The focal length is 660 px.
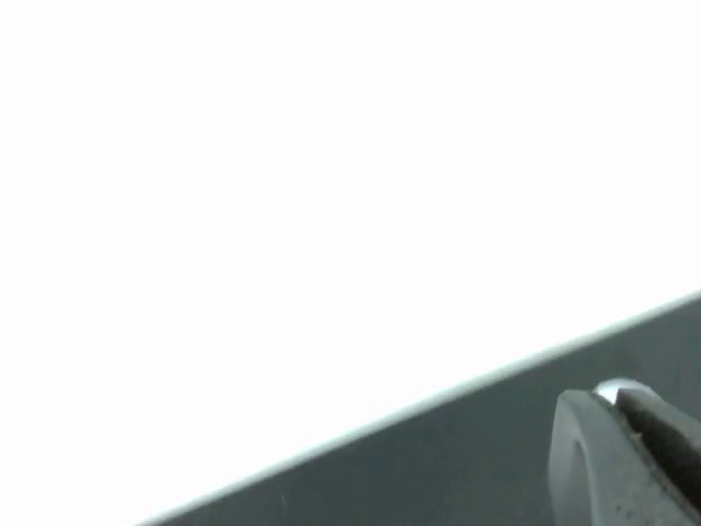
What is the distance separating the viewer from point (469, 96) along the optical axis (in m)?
0.478

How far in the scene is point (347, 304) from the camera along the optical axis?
0.560 m

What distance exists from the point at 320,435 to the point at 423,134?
32.5cm

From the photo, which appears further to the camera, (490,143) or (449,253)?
(449,253)

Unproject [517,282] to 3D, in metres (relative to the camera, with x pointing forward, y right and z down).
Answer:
(0.630, 0.155, 0.012)

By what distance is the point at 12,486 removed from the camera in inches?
21.21

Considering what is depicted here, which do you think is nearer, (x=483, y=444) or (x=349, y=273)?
(x=349, y=273)

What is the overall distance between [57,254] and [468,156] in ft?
0.980

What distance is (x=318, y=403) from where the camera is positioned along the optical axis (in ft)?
2.052

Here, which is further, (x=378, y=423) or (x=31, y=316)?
(x=378, y=423)

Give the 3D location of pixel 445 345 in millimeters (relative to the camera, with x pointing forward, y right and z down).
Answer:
(646, 89, 74)

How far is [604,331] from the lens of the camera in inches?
28.99

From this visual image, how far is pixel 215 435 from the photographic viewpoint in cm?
59.6

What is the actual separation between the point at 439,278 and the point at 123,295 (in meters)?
0.265

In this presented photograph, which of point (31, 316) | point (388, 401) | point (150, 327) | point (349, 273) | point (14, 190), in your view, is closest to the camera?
point (14, 190)

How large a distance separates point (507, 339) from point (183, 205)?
37.5cm

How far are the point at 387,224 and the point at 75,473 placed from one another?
33.1cm

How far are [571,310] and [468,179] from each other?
242mm

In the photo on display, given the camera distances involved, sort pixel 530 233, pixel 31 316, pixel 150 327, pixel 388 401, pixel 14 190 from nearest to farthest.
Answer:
pixel 14 190 → pixel 31 316 → pixel 150 327 → pixel 530 233 → pixel 388 401

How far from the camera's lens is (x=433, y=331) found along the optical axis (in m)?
0.627

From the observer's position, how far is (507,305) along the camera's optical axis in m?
0.646

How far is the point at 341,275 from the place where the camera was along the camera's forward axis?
0.536m

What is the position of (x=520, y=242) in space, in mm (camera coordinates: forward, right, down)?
(599, 150, -24)
